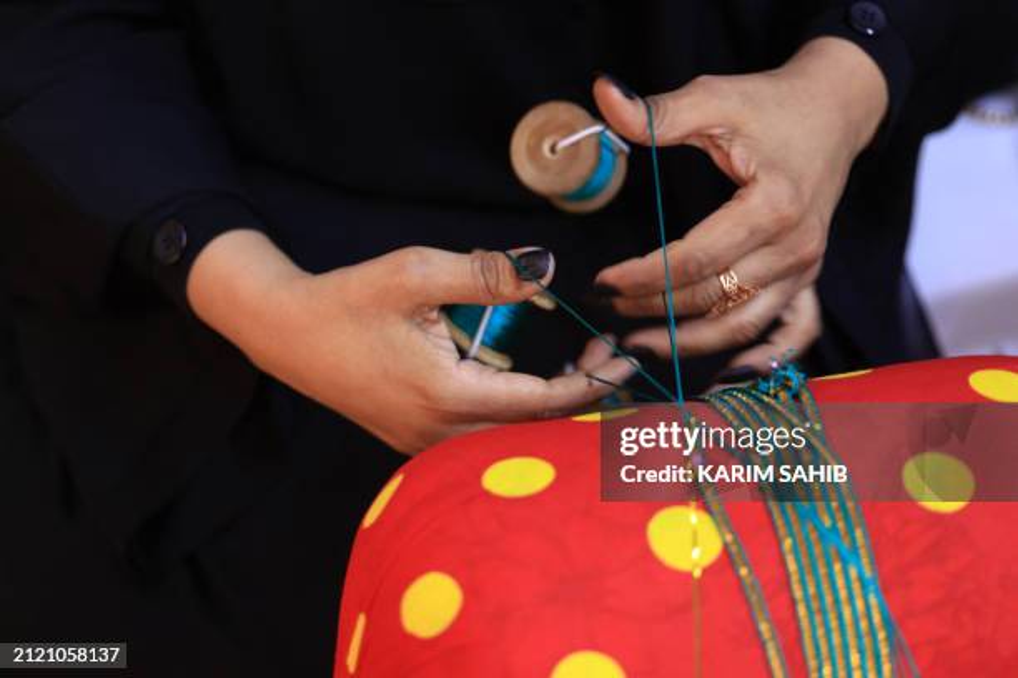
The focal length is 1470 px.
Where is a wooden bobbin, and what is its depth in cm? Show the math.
Position in the image: (563, 160)
Edge pixels: (523, 117), (606, 203)
Apparent span = √((606 - 523)² + (203 - 117)²) = 120 px
Actual span ≈ 4.5 cm
Distance = focal length × actual span / apparent span = 1470 × 4.5 / 120 = 55.1 cm
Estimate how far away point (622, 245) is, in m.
0.601
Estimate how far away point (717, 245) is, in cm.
50.4
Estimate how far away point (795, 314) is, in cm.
56.3
